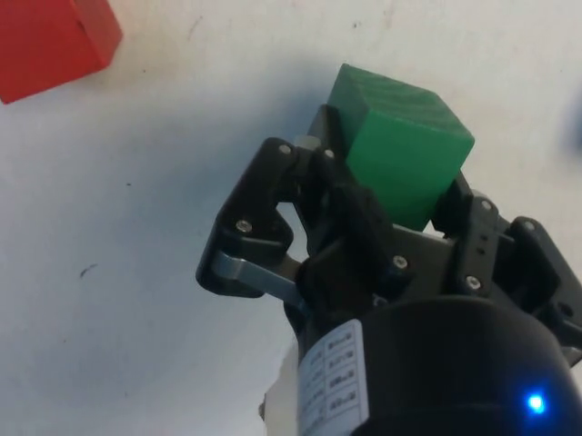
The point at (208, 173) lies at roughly 0.327 metres from the camera.
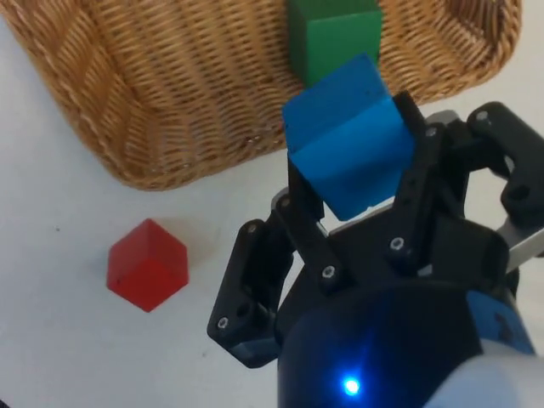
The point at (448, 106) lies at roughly 0.443 metres from the camera.
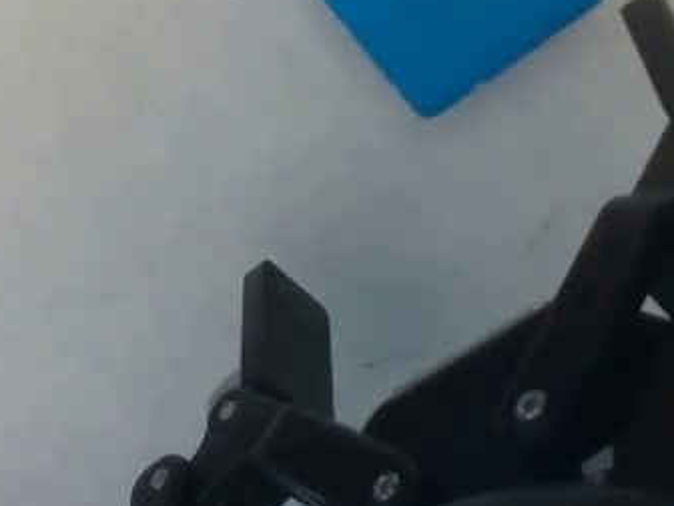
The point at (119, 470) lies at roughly 0.432 metres from the camera.
